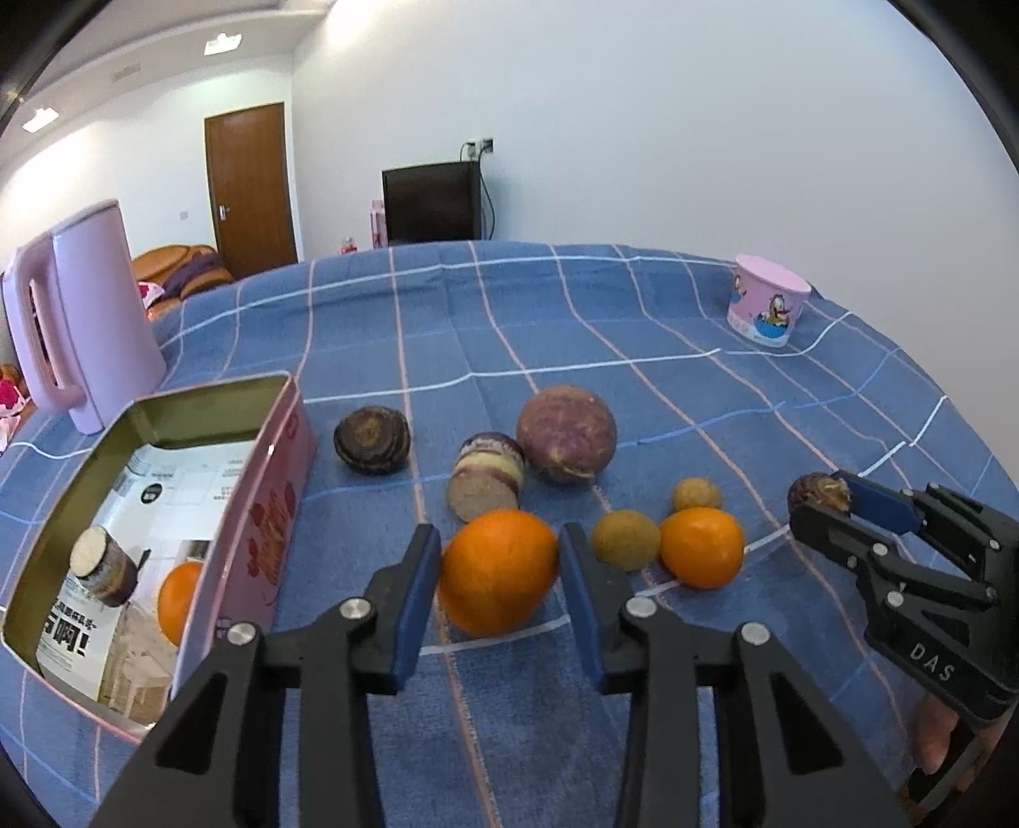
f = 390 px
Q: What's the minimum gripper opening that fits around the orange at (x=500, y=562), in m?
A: Somewhere near 0.035m.
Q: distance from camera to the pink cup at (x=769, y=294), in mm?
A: Roughly 331mm.
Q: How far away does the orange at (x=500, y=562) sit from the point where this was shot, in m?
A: Roughly 0.113m from the viewpoint.
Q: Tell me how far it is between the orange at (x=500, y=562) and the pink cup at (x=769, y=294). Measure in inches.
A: About 16.4in.
